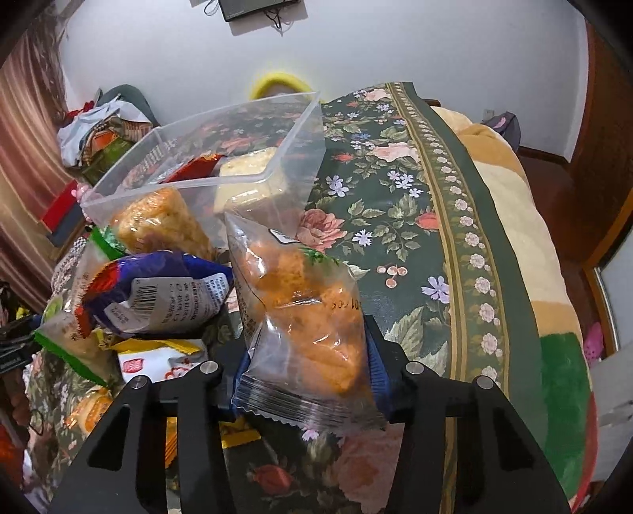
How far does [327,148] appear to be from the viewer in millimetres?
265

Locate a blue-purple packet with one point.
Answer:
(158, 293)

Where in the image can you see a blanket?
(526, 237)

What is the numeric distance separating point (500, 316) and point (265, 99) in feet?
0.912

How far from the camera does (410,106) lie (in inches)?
13.43

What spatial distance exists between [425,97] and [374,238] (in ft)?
4.639

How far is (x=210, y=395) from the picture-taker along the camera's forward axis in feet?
0.212

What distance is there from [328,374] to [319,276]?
0.039m

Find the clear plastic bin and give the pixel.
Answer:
(277, 174)

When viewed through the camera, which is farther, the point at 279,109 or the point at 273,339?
the point at 279,109

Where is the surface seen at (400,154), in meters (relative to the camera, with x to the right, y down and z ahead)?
(0.097, -0.115, 0.230)

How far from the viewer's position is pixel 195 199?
0.141 meters

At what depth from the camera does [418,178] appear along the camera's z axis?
0.647 feet

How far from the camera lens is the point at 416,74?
94.0 cm

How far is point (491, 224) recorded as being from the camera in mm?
147

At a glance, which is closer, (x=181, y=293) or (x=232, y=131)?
(x=181, y=293)

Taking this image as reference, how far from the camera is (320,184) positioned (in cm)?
22.1

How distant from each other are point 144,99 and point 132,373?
1850 mm

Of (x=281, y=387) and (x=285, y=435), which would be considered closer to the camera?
(x=281, y=387)

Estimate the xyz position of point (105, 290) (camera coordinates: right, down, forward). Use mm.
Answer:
(-79, 11, 70)
